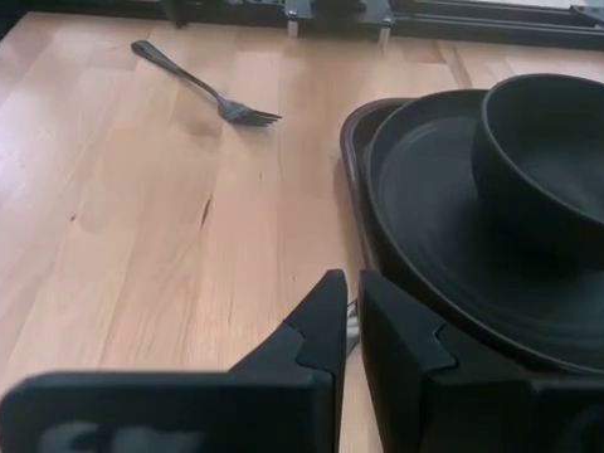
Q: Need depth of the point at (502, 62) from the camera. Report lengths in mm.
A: about 460 mm
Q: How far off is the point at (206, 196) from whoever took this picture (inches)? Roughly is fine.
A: about 12 in
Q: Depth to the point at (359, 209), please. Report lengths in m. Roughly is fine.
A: about 0.28 m
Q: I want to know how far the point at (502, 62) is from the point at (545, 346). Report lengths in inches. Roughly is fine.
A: about 14 in
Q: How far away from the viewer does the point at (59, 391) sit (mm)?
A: about 35 mm
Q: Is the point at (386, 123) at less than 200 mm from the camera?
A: no
